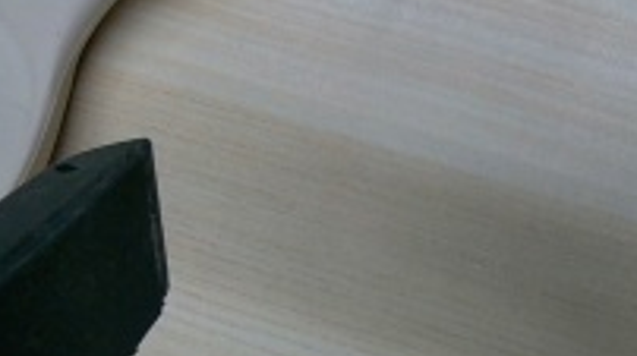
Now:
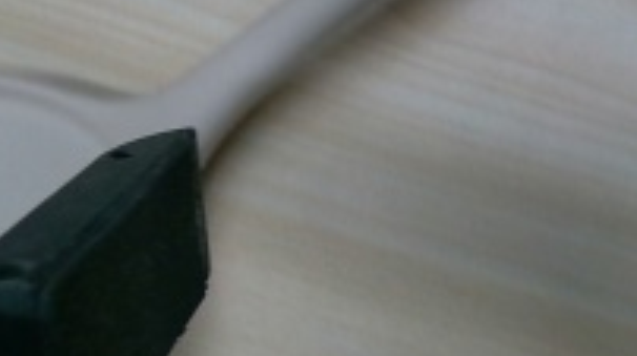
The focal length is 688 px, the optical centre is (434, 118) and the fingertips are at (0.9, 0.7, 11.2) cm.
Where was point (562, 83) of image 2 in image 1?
out of view
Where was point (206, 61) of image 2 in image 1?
out of view
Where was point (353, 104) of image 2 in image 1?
out of view
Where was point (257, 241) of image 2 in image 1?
[141, 108]
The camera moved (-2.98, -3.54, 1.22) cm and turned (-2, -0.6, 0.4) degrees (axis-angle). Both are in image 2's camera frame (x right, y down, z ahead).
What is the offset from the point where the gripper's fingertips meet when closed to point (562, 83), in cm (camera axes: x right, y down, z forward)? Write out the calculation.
Match in image 1: out of view, so can't triangulate
Depth by eye ≈ 15.1 cm
Right of the camera = (x − centre x) × depth / focal length = (562 − 434) × 15.1 / 688 = 2.8 cm
Down from the camera = (y − centre y) × depth / focal length = (83 − 118) × 15.1 / 688 = -0.8 cm
Offset = (right, down, depth) − fingertips = (2.8, -0.8, 15.1) − (0.9, 0.7, 11.2) = (1.9, -1.5, 3.9) cm
Between the fingers? no
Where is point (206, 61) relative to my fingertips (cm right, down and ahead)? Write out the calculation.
Match in image 1: out of view, so can't triangulate
Depth by eye ≈ 16.3 cm
Right of the camera = (x − centre x) × depth / focal length = (206 − 434) × 16.3 / 688 = -5.4 cm
Down from the camera = (y − centre y) × depth / focal length = (61 − 118) × 16.3 / 688 = -1.4 cm
Offset = (right, down, depth) − fingertips = (-5.4, -1.4, 16.3) − (0.9, 0.7, 11.2) = (-6.3, -2.1, 5.1) cm
Between the fingers? no
